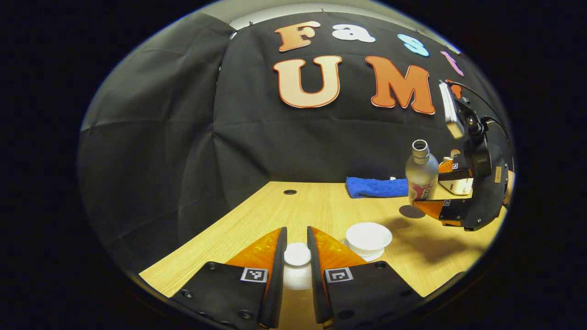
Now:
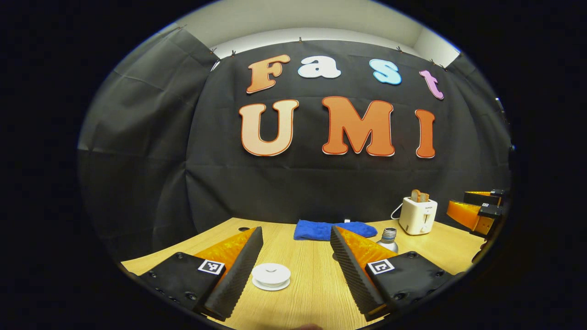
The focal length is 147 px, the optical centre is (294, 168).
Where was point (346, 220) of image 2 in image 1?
[392, 177]
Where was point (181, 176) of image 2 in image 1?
[209, 140]
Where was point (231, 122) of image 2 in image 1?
[264, 79]
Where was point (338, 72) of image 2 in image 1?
[373, 38]
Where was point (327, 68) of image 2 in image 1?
[361, 34]
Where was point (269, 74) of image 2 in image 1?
[302, 35]
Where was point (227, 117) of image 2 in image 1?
[259, 75]
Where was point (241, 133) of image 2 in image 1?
[279, 87]
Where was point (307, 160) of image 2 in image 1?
[355, 111]
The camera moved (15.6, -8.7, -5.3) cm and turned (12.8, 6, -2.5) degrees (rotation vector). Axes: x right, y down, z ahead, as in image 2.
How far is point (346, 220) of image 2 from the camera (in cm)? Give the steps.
Match in image 1: (392, 177)
Lens distortion: too large to triangulate
Depth by eye ≈ 67.8 cm
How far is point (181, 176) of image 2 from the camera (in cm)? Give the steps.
Match in image 1: (209, 140)
Lens distortion: too large to triangulate
Depth by eye ≈ 63.1 cm
